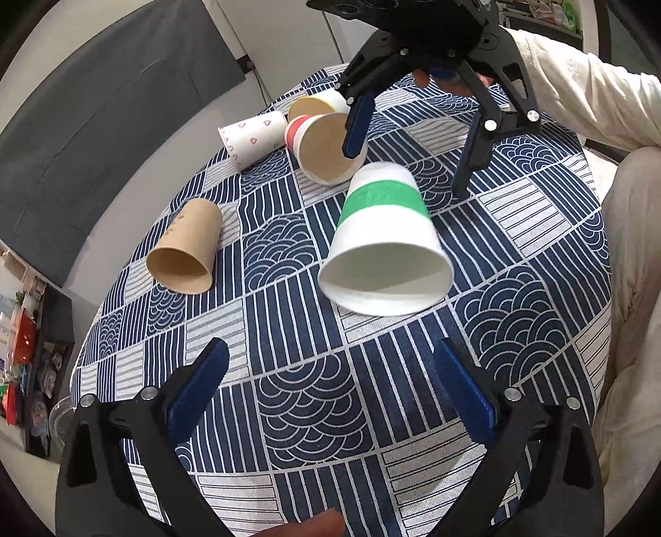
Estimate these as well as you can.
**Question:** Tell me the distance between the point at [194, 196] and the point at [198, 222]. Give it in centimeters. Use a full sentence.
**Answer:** The 3D distance between the point at [194, 196] and the point at [198, 222] comes to 16.4 centimetres.

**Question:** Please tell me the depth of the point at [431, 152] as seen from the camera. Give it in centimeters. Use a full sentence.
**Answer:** The point at [431, 152] sits 24.0 centimetres from the camera.

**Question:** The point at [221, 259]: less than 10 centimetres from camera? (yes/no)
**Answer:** No.

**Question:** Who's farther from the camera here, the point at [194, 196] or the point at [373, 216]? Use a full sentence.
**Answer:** Of the point at [194, 196] and the point at [373, 216], the one sitting further away is the point at [194, 196].

